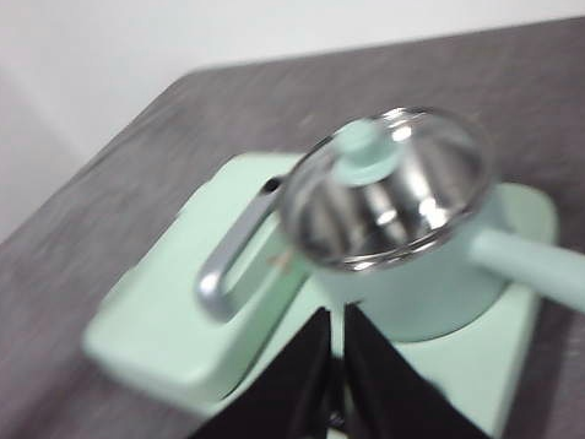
If the gripper were to line up with the lid @ (386, 187), would it shift left or right? -> Right.
How far into the scene is the lid @ (386, 187), counting from the camera? -> 390 mm.
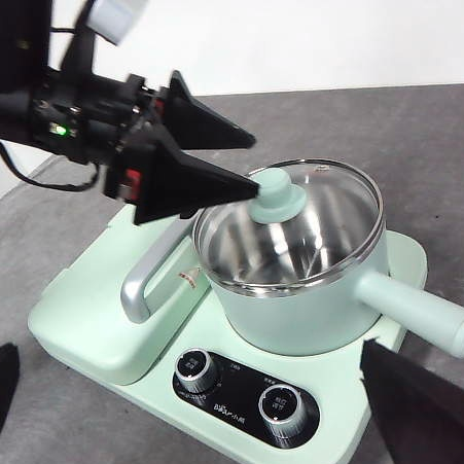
If the gripper were to line up with the steamer @ (305, 310), would it shift left or right? -> Right.
How far into the scene is the steamer @ (305, 310), counting from the camera? -> 347 mm.
